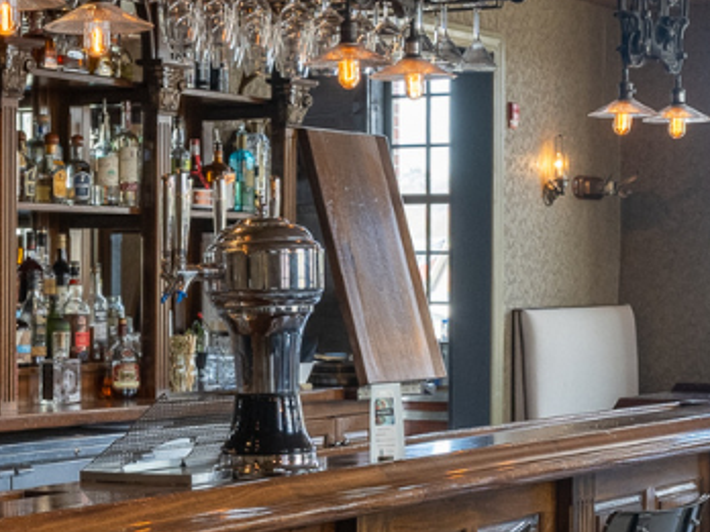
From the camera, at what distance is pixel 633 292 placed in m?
11.0

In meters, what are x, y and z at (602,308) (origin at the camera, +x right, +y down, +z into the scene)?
(1.27, 0.22, 10.45)

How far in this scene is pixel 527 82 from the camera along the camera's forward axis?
9.83 meters

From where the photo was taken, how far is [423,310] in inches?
287

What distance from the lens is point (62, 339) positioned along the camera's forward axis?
21.9 ft

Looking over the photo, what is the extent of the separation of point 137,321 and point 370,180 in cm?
101

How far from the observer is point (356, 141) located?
7.18 meters

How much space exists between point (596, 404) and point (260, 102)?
3.42 m

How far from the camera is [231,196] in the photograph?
24.2 feet

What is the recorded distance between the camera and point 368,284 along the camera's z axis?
6.90 metres

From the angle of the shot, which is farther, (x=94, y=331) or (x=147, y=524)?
(x=94, y=331)

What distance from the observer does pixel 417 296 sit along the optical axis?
7.26 metres

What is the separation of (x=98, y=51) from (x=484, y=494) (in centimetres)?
135

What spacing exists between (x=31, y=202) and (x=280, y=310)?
252cm

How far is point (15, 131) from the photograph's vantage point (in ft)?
20.2

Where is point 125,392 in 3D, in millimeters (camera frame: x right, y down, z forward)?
(-807, 447, 6846)

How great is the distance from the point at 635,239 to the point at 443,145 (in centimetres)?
166

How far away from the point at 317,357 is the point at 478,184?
1.66 meters

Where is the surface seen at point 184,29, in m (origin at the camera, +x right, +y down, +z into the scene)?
(-0.42, -0.58, 4.79)
